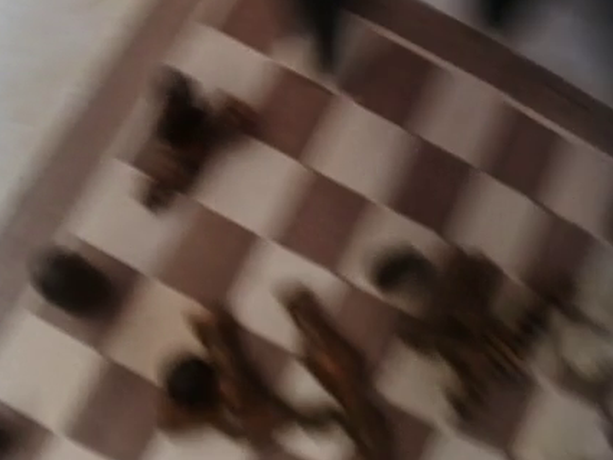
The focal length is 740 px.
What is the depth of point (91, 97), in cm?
26.4
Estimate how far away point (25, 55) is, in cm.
29.2
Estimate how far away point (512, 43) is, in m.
0.316
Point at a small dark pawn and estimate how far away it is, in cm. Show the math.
Location: (398, 270)
Edge pixels: (397, 250), (406, 286)
Size in pixels = √((406 − 397)² + (286 − 250)²) = 37 px
Actual size ≈ 1.2 cm
Depth = focal length × actual size / size in pixels = 740 × 1.2 / 37 = 24.0 cm
